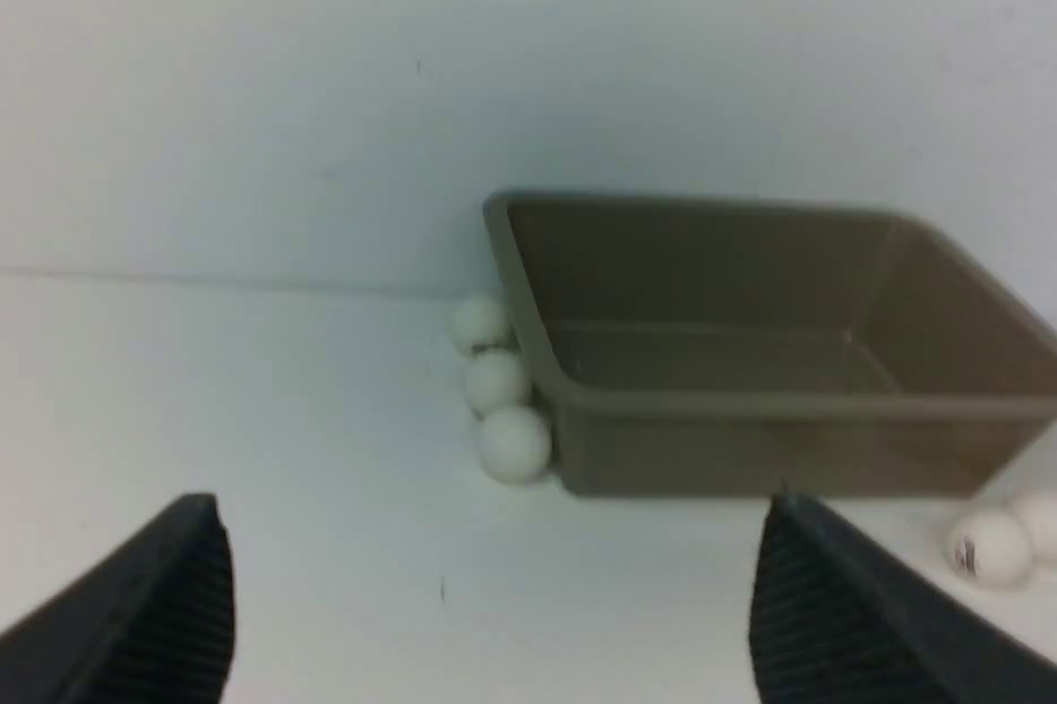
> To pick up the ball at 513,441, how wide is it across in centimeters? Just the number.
3.8
